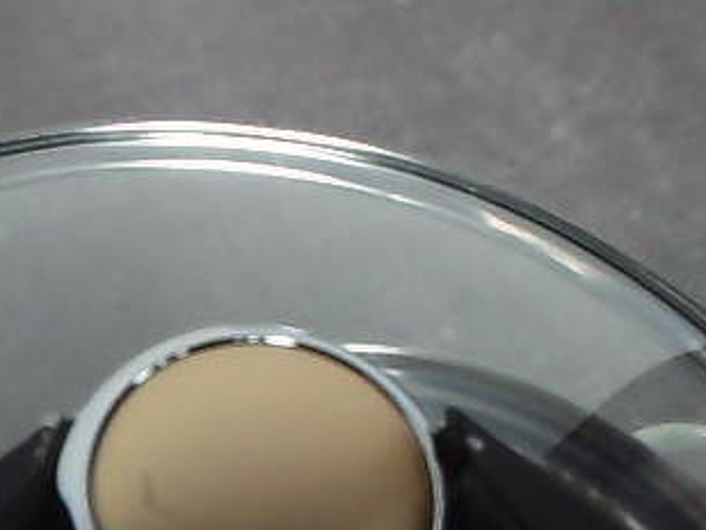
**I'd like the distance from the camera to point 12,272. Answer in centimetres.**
approximately 18.4 centimetres

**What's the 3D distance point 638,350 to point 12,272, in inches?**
approximately 4.4 inches

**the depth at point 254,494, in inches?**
approximately 4.2 inches

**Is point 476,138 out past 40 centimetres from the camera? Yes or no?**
yes

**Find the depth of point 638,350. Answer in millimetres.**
approximately 188 millimetres

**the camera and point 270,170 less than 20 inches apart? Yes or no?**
yes

